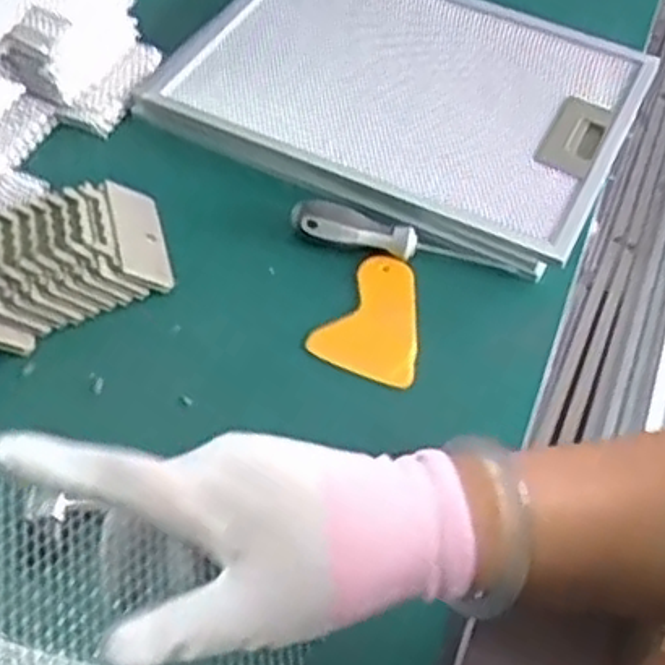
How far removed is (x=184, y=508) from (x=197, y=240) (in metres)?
0.35

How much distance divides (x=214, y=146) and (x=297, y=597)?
0.45 meters

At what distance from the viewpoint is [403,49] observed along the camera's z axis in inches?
33.37

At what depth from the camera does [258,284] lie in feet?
2.19

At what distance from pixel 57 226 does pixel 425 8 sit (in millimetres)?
391

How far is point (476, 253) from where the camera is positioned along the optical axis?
668mm

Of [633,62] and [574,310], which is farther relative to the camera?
[574,310]

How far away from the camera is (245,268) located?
0.67 m

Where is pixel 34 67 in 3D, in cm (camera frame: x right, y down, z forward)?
(-21.3, -19.0, 69.7)

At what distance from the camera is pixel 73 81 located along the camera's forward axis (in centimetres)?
70.8

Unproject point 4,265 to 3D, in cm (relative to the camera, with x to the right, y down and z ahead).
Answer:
(-20.4, -4.2, 60.4)

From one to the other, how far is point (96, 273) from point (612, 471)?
347mm

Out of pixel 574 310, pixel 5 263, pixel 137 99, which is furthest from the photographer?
pixel 574 310

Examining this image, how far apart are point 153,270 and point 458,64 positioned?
36.7cm

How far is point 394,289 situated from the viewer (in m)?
0.66

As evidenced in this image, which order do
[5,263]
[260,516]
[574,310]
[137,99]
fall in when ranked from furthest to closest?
1. [574,310]
2. [137,99]
3. [5,263]
4. [260,516]

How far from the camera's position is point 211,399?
650 millimetres

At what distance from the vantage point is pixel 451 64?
847 mm

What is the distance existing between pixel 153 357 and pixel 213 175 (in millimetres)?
163

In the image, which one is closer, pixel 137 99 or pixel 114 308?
pixel 114 308

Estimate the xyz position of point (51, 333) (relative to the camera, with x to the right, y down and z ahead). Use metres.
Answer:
(-0.180, 0.001, 0.622)

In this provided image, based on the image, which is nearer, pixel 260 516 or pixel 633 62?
pixel 260 516

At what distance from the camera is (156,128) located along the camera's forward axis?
2.446ft
